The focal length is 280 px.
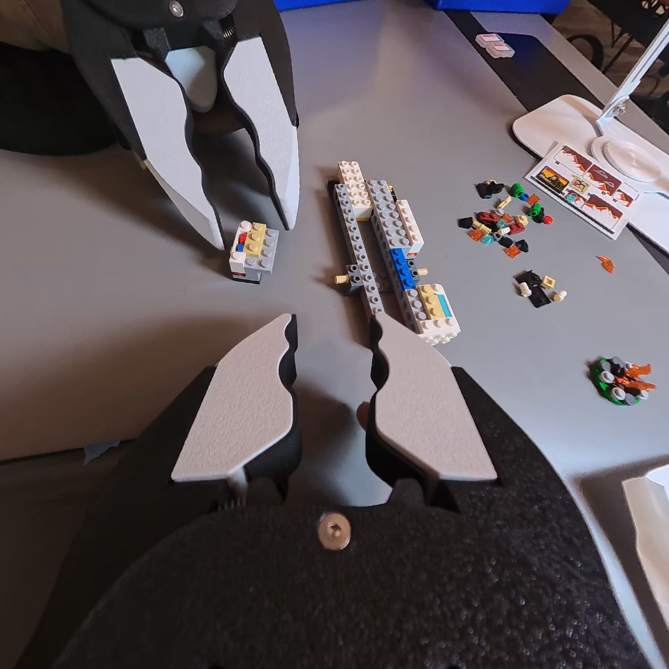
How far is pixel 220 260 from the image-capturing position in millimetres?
182

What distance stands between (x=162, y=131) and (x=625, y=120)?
0.532m

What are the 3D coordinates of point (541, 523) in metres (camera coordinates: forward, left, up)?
(0.054, -0.040, -0.037)

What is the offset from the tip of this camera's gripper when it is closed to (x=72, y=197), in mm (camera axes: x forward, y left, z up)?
(38, 170, 81)

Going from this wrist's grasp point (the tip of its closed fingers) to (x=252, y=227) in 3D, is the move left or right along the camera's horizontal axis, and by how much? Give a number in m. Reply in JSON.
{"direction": "left", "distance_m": 0.051}

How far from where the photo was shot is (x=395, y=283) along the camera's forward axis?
0.612 feet

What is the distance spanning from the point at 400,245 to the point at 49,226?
0.220 m

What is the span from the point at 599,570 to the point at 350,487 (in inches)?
4.21

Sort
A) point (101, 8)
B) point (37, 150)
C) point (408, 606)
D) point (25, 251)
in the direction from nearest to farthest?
point (408, 606), point (101, 8), point (25, 251), point (37, 150)

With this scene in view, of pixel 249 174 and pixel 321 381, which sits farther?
pixel 249 174

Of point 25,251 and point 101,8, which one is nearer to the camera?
point 101,8

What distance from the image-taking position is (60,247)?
0.168 metres

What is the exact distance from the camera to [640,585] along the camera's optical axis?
0.144m

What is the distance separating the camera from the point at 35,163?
0.189 meters

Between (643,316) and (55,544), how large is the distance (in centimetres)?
38.1

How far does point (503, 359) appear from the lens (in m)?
0.186

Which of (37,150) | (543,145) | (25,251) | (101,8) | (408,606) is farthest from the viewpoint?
(543,145)

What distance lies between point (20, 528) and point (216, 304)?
121 mm

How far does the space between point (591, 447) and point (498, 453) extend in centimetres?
16.2

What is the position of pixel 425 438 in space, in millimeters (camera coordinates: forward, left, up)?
(70, -23, -26)

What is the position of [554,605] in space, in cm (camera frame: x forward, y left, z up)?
(4.1, -3.3, -4.0)

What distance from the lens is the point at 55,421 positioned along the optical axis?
0.435ft

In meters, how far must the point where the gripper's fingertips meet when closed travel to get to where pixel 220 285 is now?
0.080

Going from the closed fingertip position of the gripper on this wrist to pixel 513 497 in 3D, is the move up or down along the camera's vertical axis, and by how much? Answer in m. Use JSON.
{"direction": "down", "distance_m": 0.042}

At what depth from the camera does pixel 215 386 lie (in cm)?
8.6

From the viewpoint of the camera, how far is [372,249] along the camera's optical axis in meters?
0.206
